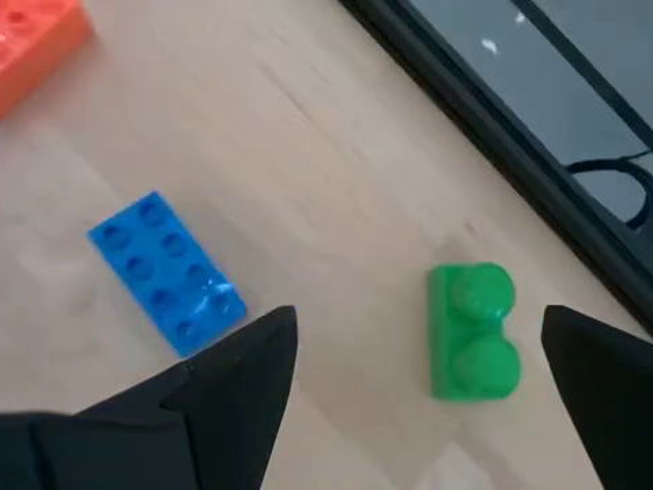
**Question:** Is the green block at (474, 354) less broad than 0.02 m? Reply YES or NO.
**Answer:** NO

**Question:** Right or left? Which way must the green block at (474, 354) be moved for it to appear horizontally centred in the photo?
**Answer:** left

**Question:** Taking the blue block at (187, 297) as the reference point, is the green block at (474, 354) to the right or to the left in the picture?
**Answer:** right

